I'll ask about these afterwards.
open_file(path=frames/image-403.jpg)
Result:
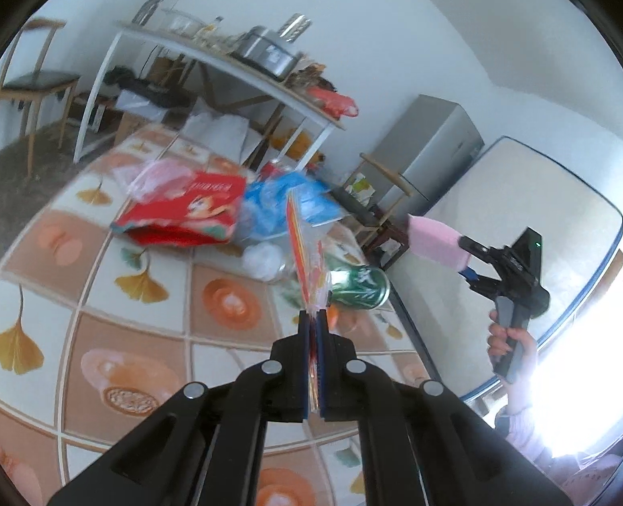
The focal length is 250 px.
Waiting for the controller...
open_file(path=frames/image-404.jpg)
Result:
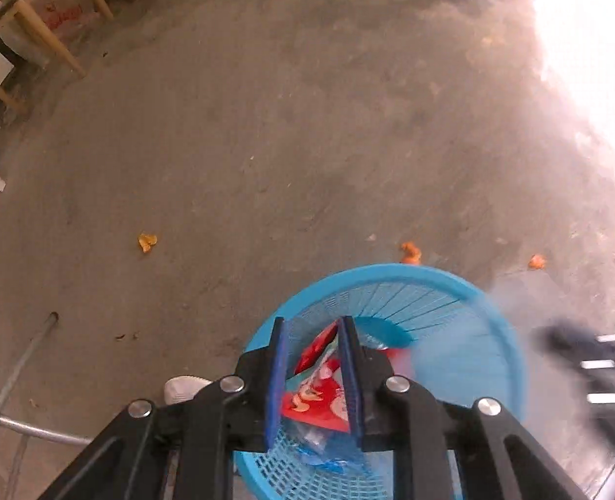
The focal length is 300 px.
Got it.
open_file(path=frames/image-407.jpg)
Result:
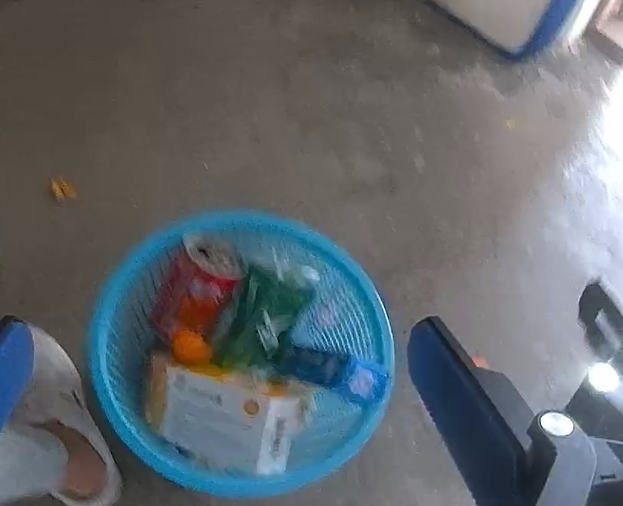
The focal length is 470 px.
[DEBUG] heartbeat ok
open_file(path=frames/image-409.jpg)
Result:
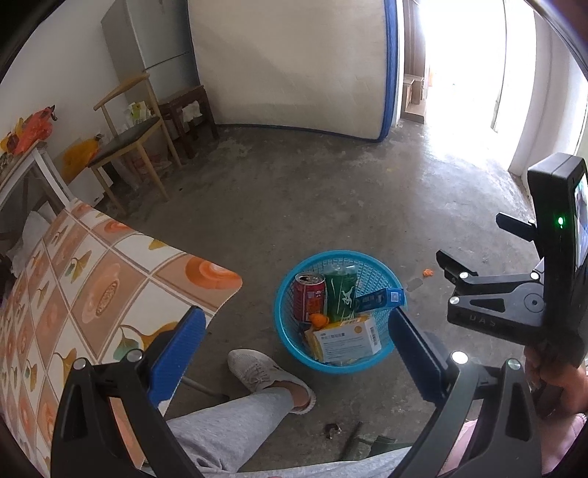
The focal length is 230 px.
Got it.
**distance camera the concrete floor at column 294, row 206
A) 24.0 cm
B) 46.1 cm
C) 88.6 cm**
C) 88.6 cm

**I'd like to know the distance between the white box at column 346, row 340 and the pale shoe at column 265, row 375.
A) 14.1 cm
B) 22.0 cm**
B) 22.0 cm

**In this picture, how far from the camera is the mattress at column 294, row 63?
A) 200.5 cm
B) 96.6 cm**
B) 96.6 cm

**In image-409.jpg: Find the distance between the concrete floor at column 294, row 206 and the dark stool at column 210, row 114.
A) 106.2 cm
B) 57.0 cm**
A) 106.2 cm

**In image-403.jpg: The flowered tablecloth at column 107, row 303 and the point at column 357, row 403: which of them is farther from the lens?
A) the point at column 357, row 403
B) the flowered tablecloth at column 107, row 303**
B) the flowered tablecloth at column 107, row 303

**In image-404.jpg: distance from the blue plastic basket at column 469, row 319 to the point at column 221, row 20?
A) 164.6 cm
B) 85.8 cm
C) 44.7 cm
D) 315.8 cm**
B) 85.8 cm

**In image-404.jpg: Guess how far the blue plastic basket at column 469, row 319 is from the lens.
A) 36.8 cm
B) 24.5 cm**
B) 24.5 cm

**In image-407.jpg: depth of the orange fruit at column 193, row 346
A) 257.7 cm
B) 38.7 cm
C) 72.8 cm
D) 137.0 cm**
B) 38.7 cm

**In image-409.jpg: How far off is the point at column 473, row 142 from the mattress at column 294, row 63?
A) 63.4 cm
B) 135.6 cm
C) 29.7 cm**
B) 135.6 cm

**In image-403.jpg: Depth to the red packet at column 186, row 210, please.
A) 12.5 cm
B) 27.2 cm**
B) 27.2 cm

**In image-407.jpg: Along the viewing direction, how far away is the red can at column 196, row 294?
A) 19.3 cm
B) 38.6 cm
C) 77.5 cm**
B) 38.6 cm

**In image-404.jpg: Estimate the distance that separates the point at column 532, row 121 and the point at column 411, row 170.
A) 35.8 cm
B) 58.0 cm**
A) 35.8 cm

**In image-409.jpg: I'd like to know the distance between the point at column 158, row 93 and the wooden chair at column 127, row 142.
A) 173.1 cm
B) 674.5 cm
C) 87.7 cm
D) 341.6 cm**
C) 87.7 cm

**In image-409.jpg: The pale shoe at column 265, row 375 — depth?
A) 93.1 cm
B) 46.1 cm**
B) 46.1 cm

